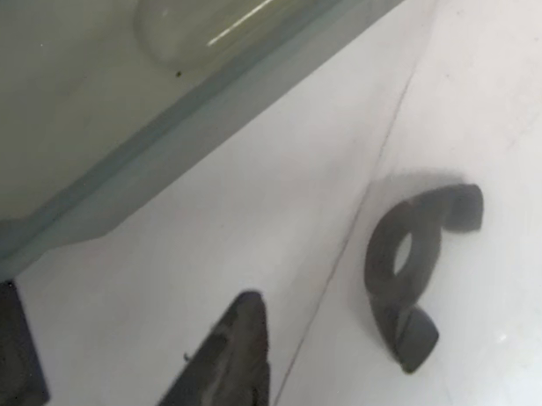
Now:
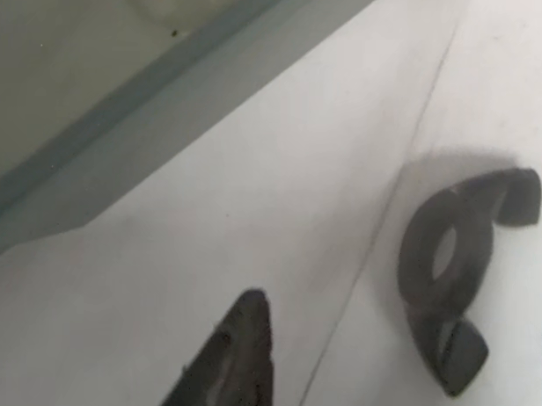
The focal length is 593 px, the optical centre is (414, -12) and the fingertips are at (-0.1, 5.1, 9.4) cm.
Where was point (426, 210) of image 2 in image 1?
[388, 219]
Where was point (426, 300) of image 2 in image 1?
[387, 293]
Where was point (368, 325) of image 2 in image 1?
[339, 315]
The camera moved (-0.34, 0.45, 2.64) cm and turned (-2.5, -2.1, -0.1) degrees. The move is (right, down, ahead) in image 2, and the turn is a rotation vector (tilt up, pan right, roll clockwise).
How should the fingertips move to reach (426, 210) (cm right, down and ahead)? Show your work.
In image 1: (388, 219)
Lens distortion: small, but non-square pixels can throw off triangulation
Depth by eye ≈ 11.3 cm
Right of the camera ≈ 0.2 cm
Down from the camera ≈ 4.0 cm
From the fingertips = (right, down, depth) - fingertips = (0.2, 4.0, 11.3) - (-0.1, 5.1, 9.4) = (0.3, -1.1, 1.9) cm
Between the fingers? no
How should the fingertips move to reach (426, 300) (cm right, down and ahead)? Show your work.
In image 1: (387, 293)
Lens distortion: small, but non-square pixels can throw off triangulation
Depth by eye ≈ 10.3 cm
Right of the camera ≈ 0.2 cm
Down from the camera ≈ 5.1 cm
From the fingertips = (right, down, depth) - fingertips = (0.2, 5.1, 10.3) - (-0.1, 5.1, 9.4) = (0.3, 0.0, 0.9) cm
Between the fingers? maybe
